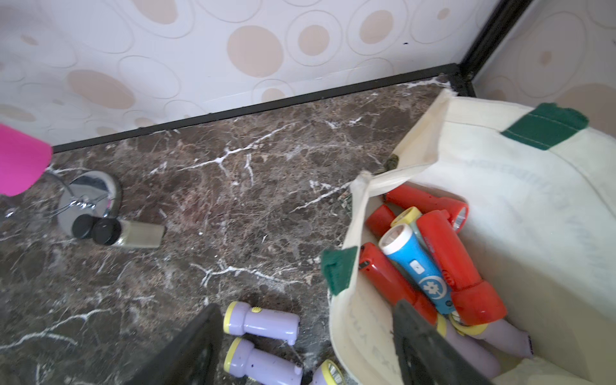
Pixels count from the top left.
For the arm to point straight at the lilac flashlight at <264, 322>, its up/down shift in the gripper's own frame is 24 centimetres down.
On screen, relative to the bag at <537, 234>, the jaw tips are lower.
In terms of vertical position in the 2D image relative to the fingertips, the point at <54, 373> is further down.
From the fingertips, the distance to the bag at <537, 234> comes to 28 centimetres.
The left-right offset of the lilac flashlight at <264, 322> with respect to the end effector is 7 centimetres to the left.
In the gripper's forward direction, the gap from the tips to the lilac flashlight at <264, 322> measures 16 centimetres.
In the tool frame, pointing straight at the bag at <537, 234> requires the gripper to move down.
